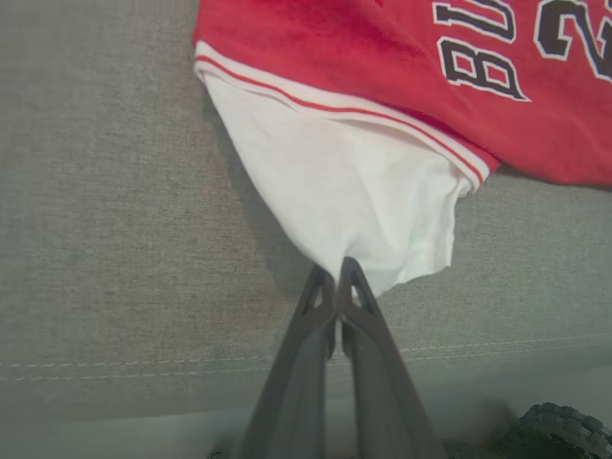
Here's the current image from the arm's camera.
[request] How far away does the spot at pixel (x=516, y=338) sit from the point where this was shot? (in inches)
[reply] 6.9
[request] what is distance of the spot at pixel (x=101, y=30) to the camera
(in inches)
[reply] 6.2
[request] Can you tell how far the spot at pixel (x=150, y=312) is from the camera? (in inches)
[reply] 5.5
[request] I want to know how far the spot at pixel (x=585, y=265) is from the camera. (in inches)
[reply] 7.5
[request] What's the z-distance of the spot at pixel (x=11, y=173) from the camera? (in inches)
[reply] 5.3
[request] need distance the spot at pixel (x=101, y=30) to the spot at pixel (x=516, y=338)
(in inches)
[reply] 10.9
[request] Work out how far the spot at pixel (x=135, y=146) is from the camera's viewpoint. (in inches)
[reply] 5.8
